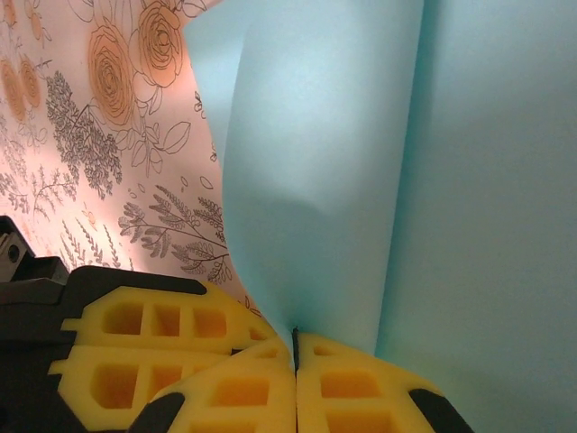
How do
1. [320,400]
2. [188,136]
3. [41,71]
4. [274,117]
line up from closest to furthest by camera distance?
[320,400], [274,117], [188,136], [41,71]

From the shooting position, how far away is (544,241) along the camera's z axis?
6.1 cm

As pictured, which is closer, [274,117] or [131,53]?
[274,117]

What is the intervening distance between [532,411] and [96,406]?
0.092 m

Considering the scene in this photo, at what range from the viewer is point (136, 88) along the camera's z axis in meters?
0.134

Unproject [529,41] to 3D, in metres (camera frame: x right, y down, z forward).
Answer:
(0.038, -0.028, 0.055)

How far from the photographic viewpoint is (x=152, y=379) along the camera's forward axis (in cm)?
8.7

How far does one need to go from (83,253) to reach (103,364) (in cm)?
17.4

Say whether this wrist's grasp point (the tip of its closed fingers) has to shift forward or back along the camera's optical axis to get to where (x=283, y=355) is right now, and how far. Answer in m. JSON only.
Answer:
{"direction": "back", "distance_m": 0.017}

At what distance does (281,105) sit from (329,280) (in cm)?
4.2

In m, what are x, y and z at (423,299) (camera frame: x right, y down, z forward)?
(0.030, 0.019, 0.079)

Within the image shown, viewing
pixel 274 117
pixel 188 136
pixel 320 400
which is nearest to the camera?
pixel 320 400

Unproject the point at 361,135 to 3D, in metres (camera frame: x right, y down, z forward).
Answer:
(0.014, -0.017, 0.072)

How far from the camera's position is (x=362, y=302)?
0.277ft

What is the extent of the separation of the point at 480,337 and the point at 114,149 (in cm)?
15.9

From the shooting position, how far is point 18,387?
0.077m

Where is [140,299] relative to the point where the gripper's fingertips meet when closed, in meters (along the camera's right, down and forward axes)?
(-0.045, -0.011, 0.009)

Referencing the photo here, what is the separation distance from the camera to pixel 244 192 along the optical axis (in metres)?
0.089

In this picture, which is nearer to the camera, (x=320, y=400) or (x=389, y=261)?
(x=320, y=400)

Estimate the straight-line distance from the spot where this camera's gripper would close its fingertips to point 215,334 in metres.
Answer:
0.031

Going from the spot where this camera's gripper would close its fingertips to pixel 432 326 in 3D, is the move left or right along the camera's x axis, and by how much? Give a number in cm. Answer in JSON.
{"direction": "right", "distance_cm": 3.1}

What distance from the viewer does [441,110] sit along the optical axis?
6.6 cm

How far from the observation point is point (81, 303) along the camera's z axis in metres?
0.095

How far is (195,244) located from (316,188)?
0.239 feet

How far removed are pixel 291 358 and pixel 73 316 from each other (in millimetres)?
59

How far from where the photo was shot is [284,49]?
77 mm
